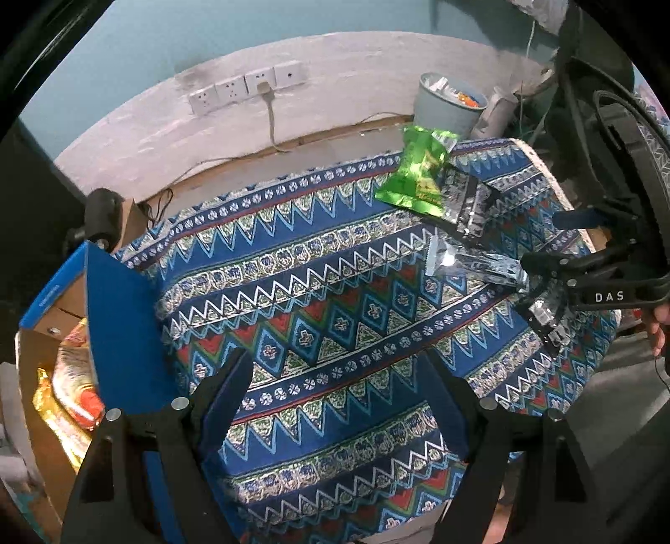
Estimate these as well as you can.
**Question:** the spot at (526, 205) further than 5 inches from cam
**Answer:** Yes

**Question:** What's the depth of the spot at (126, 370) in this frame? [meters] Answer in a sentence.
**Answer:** Seen from the camera, the spot at (126, 370) lies at a depth of 0.152 meters.

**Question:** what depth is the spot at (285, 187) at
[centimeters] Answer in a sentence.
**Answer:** From the lens, the spot at (285, 187) is about 28.1 centimeters away.

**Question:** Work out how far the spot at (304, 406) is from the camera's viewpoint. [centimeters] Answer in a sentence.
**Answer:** Measured from the camera, the spot at (304, 406) is 21.4 centimeters away.

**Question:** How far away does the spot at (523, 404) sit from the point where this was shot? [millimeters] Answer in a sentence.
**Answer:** Along the camera's viewing axis, the spot at (523, 404) is 198 millimeters out.

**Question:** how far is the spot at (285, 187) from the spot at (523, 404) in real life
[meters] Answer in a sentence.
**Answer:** Going straight from the spot at (523, 404) to the spot at (285, 187) covers 0.366 meters.

